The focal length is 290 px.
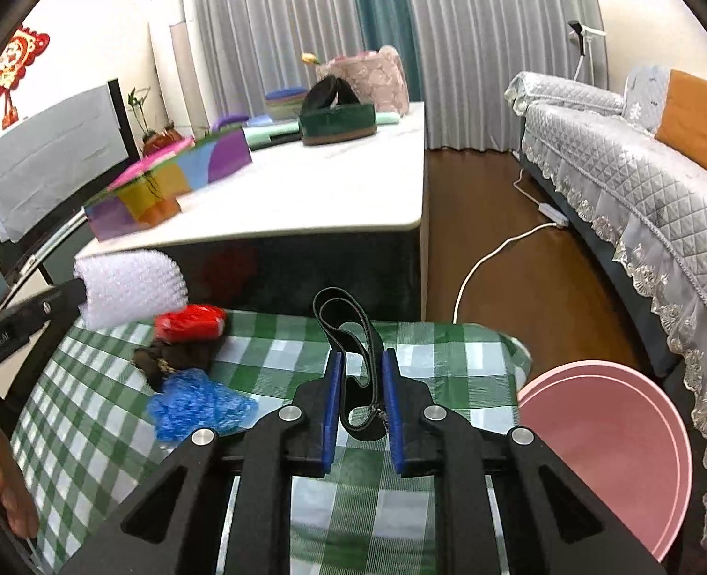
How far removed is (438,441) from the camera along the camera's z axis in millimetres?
67

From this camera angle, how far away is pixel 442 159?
5.354 ft

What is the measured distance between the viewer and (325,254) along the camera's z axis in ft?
0.724

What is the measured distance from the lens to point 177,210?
0.312 m

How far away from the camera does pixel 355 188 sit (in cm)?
25.5

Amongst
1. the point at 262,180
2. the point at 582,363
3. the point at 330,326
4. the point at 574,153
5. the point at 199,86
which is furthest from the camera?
the point at 199,86

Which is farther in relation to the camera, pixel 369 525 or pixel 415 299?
pixel 415 299

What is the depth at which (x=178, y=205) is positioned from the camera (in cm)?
31.1

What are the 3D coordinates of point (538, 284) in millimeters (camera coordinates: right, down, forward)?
(510, -10, 679)

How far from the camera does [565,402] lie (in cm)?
22.5

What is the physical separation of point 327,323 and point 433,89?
6.567 feet

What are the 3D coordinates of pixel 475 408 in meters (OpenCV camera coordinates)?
(0.086, 0.085, 0.178)

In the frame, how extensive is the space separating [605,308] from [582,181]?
40.5 centimetres

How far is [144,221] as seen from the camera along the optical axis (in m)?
0.294

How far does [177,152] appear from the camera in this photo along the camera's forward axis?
30.3cm

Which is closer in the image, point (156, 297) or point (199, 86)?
point (156, 297)

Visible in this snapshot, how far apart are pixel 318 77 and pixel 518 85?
1.143 metres

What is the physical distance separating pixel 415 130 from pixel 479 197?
81.2cm

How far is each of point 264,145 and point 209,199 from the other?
309 millimetres

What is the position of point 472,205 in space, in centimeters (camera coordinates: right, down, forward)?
(49.0, -33.8, 108.3)

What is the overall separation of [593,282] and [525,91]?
102.7 cm

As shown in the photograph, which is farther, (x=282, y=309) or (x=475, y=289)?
(x=475, y=289)

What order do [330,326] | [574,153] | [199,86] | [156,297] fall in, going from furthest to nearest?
[199,86] > [574,153] > [156,297] > [330,326]
